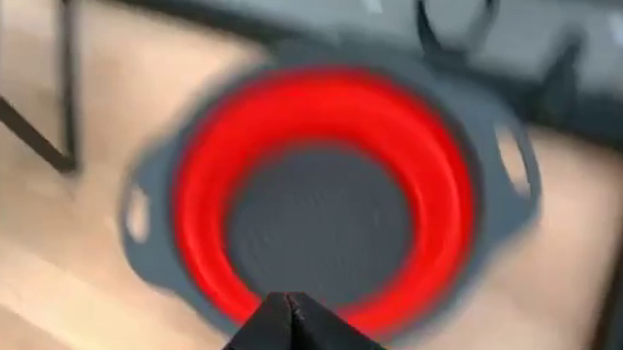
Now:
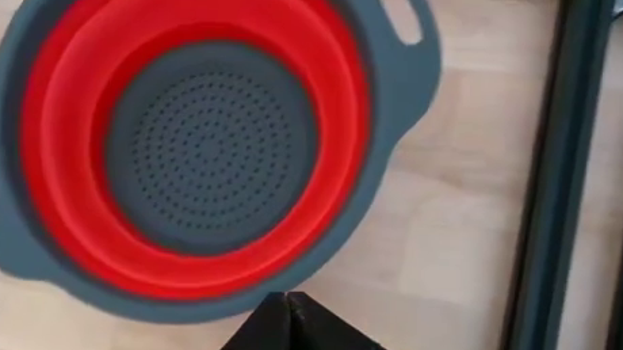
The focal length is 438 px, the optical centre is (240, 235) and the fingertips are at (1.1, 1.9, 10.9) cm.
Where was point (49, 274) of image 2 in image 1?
[178, 288]
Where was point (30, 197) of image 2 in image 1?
[176, 227]
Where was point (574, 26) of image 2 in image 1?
out of view
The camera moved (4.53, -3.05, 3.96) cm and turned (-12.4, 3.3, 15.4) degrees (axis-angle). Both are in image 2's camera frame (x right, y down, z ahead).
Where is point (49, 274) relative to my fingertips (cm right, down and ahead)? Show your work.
Match in image 1: (178, 288)
Lens distortion: small
With the camera's turn undone = (178, 288) rotated by (12.4, -3.3, -15.4) degrees = (156, 212)
Parallax in x = 156 - 49 = 107 px
Pixels from centre = 156 - 240 = -84 px
Depth = (focal length * move right - pixels from centre * move ahead) / parallax = (438 * 4.53 - (-84) * 3.96) / 107 = (1984.14 - (-332.64)) / 107 = 2316.78 / 107 = 21.7 cm
Right of the camera = (x - centre x) * depth / focal length = (49 - 240) * 21.7 / 438 = -9.5 cm
Down from the camera = (y - centre y) * depth / focal length = (274 - 235) * 21.7 / 438 = 1.9 cm
From the fingertips = (right, down, depth) - fingertips = (-9.5, 1.9, 21.7) - (1.1, 1.9, 10.9) = (-10.6, 0.0, 10.8) cm
Would closing now pinch that exact spot? no
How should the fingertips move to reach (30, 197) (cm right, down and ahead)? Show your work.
Match in image 1: (176, 227)
Lens distortion: small
With the camera's turn undone = (176, 227) rotated by (12.4, -3.3, -15.4) degrees = (136, 152)
Parallax in x = 136 - 30 = 106 px
Pixels from centre = 136 - 240 = -104 px
Depth = (focal length * move right - pixels from centre * move ahead) / parallax = (438 * 4.53 - (-104) * 3.96) / 106 = (1984.14 - (-411.84)) / 106 = 2395.98 / 106 = 22.6 cm
Right of the camera = (x - centre x) * depth / focal length = (30 - 240) * 22.6 / 438 = -10.8 cm
Down from the camera = (y - centre y) * depth / focal length = (197 - 235) * 22.6 / 438 = -2.0 cm
From the fingertips = (right, down, depth) - fingertips = (-10.8, -2.0, 22.6) - (1.1, 1.9, 10.9) = (-11.9, -3.9, 11.7) cm
Would closing now pinch that exact spot? no
